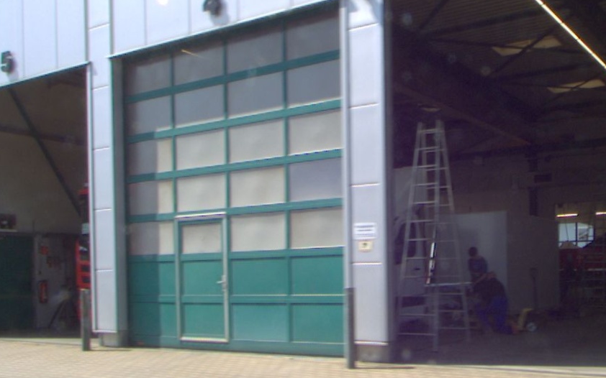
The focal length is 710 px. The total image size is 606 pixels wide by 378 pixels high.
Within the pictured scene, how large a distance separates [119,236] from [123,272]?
1.96 ft

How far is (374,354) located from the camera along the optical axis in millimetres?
9199

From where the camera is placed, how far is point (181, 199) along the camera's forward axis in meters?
11.9

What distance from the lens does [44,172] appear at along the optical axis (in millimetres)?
18634

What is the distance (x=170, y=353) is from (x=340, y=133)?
13.9 feet

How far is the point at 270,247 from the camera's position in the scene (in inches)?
417

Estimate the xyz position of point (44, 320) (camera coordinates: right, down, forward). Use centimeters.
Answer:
(-632, 315, 1804)

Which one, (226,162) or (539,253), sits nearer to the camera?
(226,162)

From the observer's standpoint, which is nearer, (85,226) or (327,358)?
(327,358)

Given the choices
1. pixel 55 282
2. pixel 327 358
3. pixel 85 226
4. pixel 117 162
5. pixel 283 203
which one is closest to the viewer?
pixel 327 358

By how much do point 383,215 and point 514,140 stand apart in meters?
23.4

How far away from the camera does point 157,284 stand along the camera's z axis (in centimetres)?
1205

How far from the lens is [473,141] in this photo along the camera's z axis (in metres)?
32.2

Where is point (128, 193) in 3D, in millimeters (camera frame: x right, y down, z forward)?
(-2960, 110, 12671)

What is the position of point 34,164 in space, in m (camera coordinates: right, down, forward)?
(-6.53, -0.51, 18.46)

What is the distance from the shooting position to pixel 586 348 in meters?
10.2

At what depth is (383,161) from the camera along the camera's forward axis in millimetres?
9212

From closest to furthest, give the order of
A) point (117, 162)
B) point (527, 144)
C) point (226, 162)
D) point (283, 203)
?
point (283, 203) < point (226, 162) < point (117, 162) < point (527, 144)

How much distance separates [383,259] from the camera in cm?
911

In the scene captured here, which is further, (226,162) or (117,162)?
(117,162)

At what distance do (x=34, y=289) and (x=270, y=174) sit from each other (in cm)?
968

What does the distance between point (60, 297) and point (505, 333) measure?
1127cm

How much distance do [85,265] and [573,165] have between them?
21220 mm
